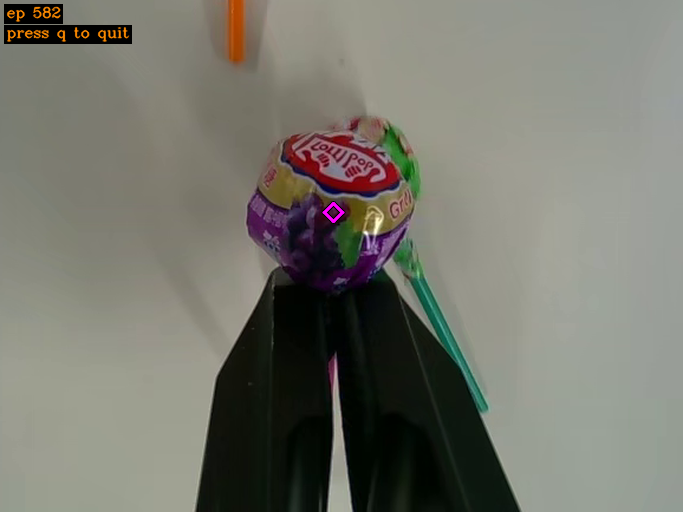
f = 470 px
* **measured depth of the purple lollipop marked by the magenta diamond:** 7.5 cm
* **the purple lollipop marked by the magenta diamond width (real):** 2.7 cm
